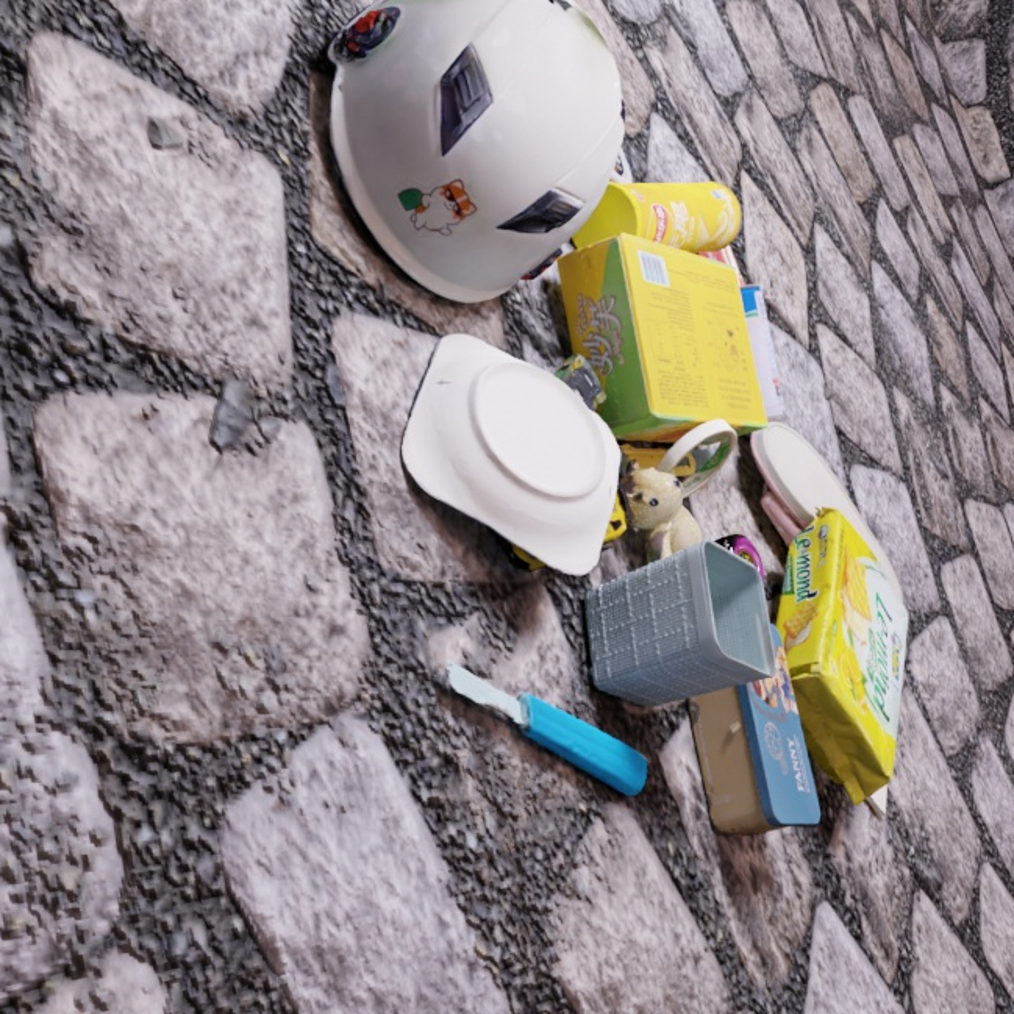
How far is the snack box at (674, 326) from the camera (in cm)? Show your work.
Endpoints: (569, 338), (751, 338)
Actual size ≈ 15.7 cm
Apparent size = 751 − 569 = 182 px
Focal length ≈ 1430 px
Distance = focal length × actual size ÷ apparent size = 1430 × 15.7 ÷ 182 = 123.4 cm
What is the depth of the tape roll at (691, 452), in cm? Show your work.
Endpoints: (675, 477), (729, 424)
Actual size ≈ 6.4 cm
Apparent size = √((729 − 675)² + (477 − 424)²) = 76 px
Distance = focal length × actual size ÷ apparent size = 1430 × 6.4 ÷ 76 = 120.4 cm
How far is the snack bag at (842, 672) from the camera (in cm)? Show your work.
Endpoints: (814, 518), (880, 793)
Actual size ≈ 25.9 cm
Apparent size = √((880 − 814)² + (793 − 518)²) = 283 px
Distance = focal length × actual size ÷ apparent size = 1430 × 25.9 ÷ 283 = 130.9 cm
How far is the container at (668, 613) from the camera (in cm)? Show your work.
Endpoints: (586, 623), (771, 624)
Actual size ≈ 13.5 cm
Apparent size = √((771 − 586)² + (624 − 623)²) = 185 px
Distance = focal length × actual size ÷ apparent size = 1430 × 13.5 ÷ 185 = 104.4 cm
